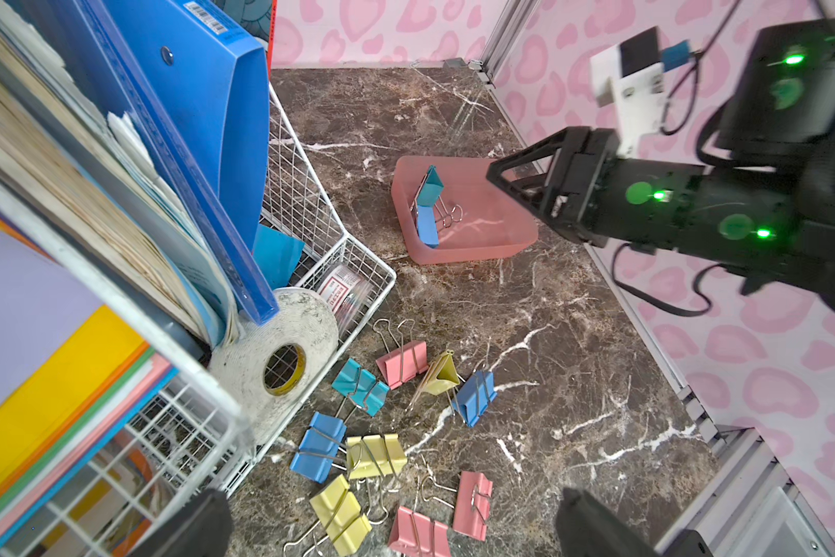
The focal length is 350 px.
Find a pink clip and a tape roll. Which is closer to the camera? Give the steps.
Pink clip: pixel (413, 527), depth ≈ 30.8 cm
Tape roll: pixel (258, 370), depth ≈ 25.7 cm
Compare the depths: 25.7 < 30.8
Closer: tape roll
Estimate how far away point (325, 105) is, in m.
0.489
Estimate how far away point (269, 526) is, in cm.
28.7
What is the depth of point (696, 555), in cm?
39.3
